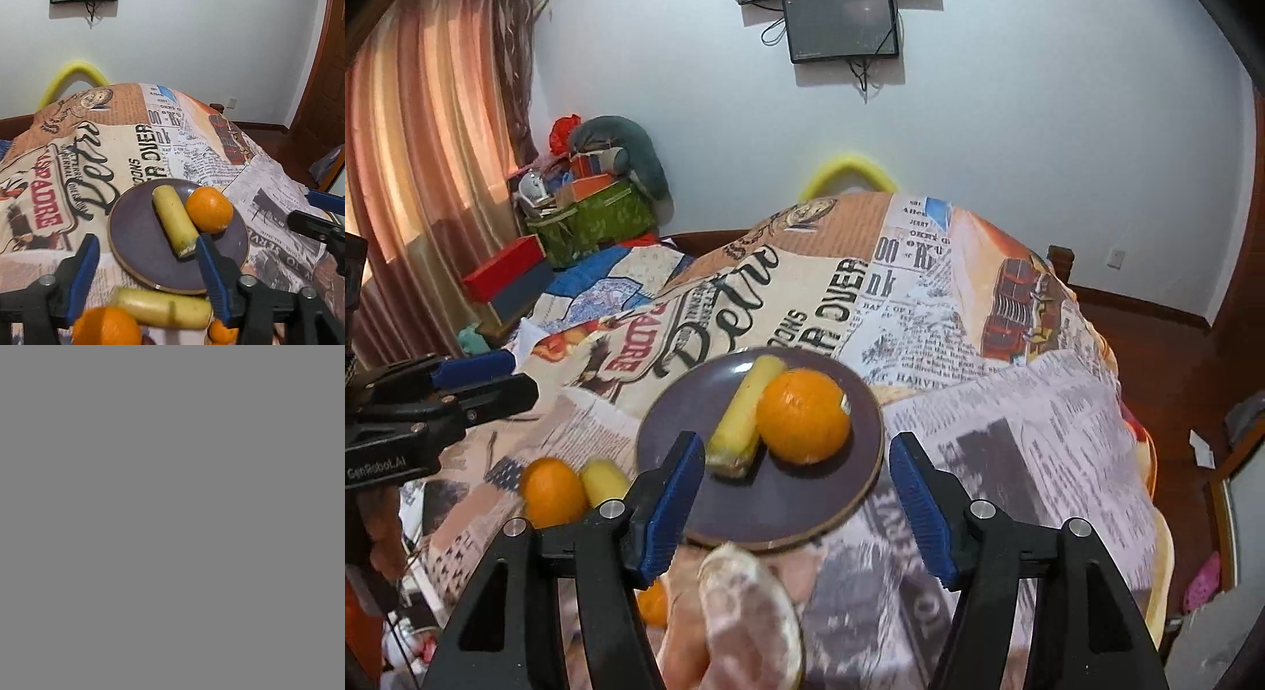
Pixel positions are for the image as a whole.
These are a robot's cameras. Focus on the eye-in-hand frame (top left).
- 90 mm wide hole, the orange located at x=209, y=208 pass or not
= yes
